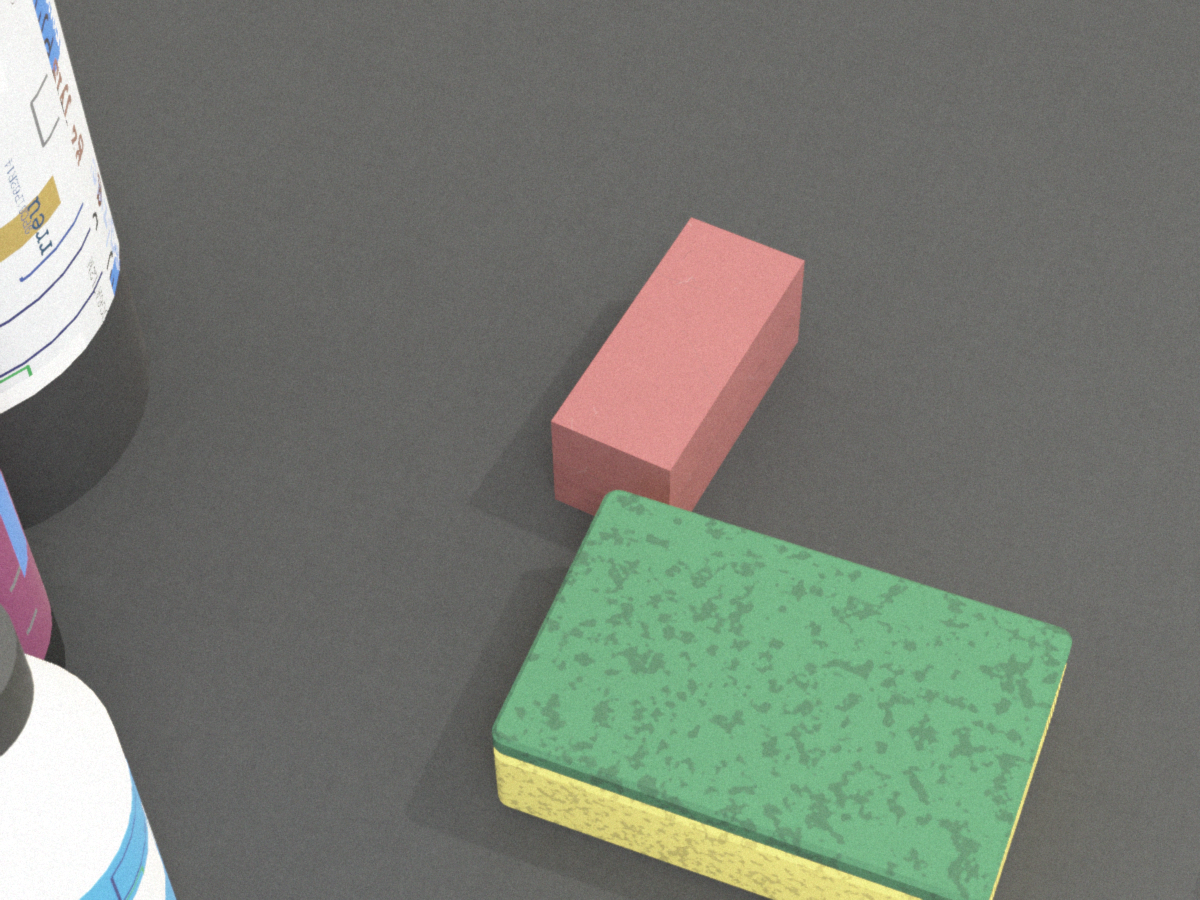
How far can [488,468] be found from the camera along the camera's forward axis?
0.524 metres

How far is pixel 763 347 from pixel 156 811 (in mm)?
166

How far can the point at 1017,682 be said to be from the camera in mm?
456

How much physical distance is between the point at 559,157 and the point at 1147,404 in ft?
0.516

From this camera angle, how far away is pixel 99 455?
1.702ft

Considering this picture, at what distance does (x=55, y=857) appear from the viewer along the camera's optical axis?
0.373 meters

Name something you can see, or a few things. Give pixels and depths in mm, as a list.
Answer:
- block [679, 372]: 504 mm

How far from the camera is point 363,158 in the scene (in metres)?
0.583

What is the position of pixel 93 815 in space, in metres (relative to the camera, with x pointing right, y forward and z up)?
(-0.082, 0.378, -0.059)

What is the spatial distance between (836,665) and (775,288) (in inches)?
3.87

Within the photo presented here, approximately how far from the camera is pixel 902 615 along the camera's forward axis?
1.529 feet

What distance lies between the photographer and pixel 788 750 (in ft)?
1.469

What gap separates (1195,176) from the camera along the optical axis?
0.575 m

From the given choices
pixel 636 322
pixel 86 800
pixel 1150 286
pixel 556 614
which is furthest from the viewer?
pixel 1150 286

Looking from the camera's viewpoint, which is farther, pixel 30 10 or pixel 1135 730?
pixel 1135 730

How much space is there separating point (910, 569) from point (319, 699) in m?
0.130

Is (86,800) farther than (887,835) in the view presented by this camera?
No

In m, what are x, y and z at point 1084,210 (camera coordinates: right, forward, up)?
(0.118, 0.569, 0.059)
